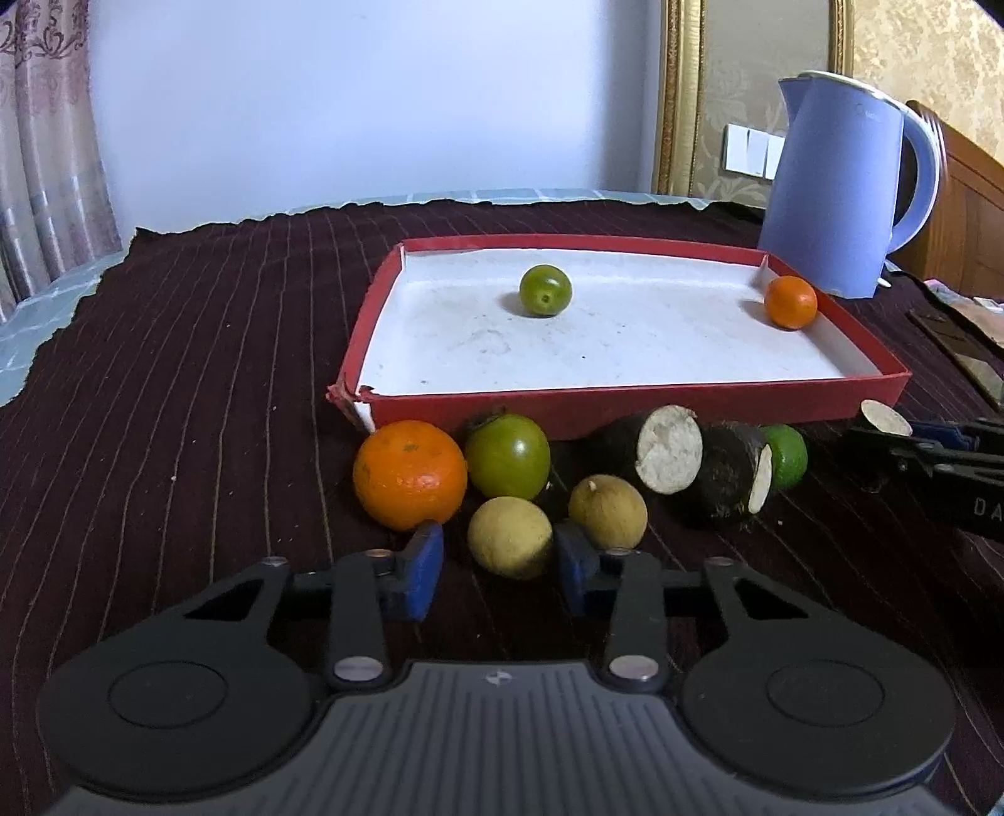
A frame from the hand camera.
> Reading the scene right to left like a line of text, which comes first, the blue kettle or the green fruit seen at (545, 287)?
the blue kettle
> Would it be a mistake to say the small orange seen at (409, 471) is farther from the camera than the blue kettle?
yes
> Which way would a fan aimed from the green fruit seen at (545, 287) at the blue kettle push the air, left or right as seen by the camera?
right
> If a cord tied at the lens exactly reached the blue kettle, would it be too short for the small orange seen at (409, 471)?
no
